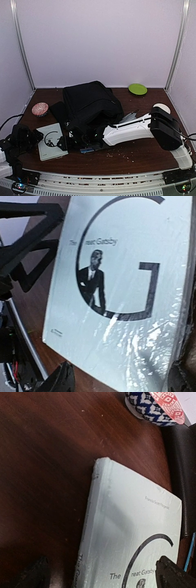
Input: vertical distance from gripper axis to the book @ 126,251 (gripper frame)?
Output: 4.5 cm up.
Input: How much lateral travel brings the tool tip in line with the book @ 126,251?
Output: 0.5 cm to the right.
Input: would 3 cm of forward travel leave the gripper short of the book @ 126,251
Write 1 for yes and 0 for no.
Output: 1
